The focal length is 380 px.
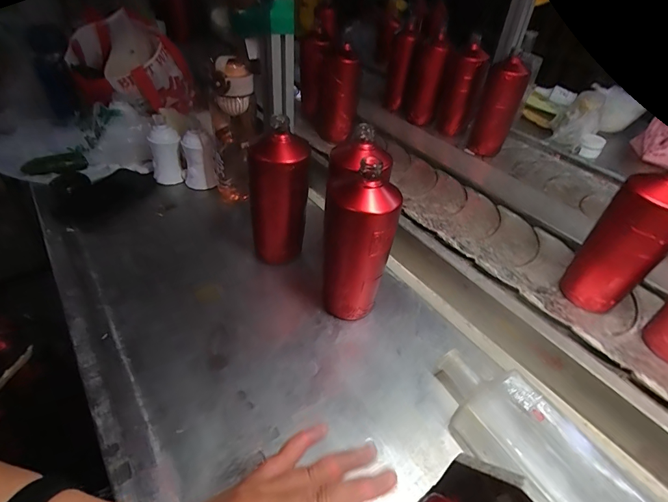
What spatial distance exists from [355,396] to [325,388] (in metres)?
0.04

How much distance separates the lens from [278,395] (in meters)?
0.42

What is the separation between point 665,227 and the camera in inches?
17.18

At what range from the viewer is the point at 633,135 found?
1053mm

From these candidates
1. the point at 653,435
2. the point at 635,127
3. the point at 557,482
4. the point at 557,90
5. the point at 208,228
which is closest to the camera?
the point at 557,482

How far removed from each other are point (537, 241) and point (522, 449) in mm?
397

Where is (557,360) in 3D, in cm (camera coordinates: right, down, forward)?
(28.1, 13.7, 47.4)

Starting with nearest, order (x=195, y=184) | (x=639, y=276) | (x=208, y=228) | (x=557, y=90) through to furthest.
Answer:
(x=639, y=276)
(x=208, y=228)
(x=195, y=184)
(x=557, y=90)

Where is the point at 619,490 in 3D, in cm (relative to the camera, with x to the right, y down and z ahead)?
(25.5, 21.4, 33.7)

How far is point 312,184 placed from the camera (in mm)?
847

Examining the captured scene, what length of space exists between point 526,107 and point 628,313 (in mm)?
818

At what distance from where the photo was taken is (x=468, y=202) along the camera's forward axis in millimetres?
734

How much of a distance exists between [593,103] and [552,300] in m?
0.75

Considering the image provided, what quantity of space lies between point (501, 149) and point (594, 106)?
32.0 cm

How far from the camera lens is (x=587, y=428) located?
1.512 feet

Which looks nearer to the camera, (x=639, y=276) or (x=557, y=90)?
(x=639, y=276)

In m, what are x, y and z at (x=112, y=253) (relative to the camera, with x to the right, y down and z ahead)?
(-0.345, 0.004, 0.587)

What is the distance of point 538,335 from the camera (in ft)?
1.60

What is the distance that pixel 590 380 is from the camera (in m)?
0.45

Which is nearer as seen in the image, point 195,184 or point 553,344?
point 553,344

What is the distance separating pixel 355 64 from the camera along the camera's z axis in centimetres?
81.7

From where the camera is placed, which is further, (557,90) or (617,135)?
(557,90)

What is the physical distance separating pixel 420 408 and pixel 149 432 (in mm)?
287
